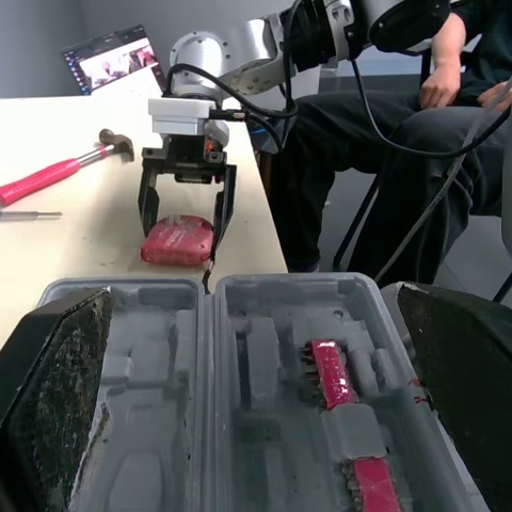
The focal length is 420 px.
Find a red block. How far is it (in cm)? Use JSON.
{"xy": [179, 240], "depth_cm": 35.0}
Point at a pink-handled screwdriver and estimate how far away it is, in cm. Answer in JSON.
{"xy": [11, 192], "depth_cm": 43.3}
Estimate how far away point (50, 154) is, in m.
0.52
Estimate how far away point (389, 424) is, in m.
0.23
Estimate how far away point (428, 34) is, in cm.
30.7
